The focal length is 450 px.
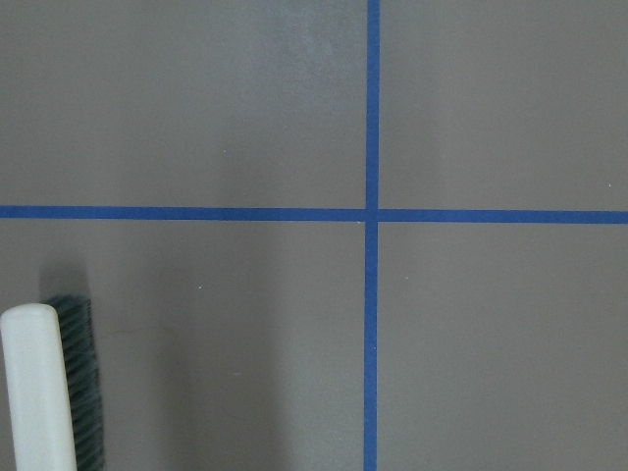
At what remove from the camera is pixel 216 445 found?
0.350 m

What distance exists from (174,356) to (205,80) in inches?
8.52

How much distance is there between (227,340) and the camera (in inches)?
13.85

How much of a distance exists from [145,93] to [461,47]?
0.250m

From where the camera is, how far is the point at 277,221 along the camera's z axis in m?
0.354

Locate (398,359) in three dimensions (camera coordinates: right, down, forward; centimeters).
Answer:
(6.5, 9.7, 35.2)

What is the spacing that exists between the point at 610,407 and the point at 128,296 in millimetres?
385

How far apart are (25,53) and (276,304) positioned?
0.279 metres

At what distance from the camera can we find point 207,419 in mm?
351

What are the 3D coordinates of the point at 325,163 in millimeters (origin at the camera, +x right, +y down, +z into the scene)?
(8, -55, 354)

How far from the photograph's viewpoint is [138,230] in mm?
353

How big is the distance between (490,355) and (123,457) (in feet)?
0.967

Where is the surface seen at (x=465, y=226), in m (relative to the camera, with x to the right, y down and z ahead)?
(0.117, -0.006, 0.354)

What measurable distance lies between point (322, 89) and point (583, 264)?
24.5cm

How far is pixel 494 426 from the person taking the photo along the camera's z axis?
0.351 metres

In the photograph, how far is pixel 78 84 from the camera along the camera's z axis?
0.355 m

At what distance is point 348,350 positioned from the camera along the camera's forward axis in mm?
352

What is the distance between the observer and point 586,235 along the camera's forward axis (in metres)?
0.354
